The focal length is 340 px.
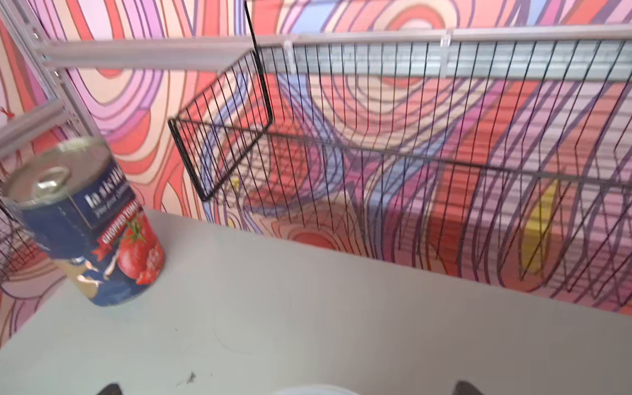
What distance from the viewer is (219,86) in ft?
1.586

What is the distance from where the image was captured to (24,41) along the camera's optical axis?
51.3cm

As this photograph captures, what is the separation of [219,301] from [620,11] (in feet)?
1.246

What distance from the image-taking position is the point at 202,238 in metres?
0.315

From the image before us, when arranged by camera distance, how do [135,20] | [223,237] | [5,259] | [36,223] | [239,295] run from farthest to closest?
[5,259]
[135,20]
[223,237]
[239,295]
[36,223]

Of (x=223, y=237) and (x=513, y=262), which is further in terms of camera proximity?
(x=513, y=262)

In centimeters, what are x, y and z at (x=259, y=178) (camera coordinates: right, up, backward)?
(-9.7, 2.9, -56.1)

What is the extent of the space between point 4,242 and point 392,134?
64.2 cm

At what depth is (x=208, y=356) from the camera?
23.0 centimetres

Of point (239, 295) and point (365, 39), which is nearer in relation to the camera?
point (239, 295)

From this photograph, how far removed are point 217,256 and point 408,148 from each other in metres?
0.262

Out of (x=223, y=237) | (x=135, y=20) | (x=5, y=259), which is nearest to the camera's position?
(x=223, y=237)

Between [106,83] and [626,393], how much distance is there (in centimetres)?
69.2

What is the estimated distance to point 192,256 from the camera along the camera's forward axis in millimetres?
299

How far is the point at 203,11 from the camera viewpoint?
1.393 ft

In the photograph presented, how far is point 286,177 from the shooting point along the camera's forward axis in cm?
53.7

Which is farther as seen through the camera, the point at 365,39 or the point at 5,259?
the point at 5,259

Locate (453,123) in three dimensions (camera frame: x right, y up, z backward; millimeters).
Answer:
(148, 76, -396)

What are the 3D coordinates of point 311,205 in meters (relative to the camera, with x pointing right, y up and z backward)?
(-0.010, -0.013, -0.551)

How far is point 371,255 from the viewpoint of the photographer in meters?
0.564

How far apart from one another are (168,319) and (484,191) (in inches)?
14.53

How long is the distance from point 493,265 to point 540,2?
0.977 ft

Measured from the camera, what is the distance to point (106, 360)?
0.233 metres
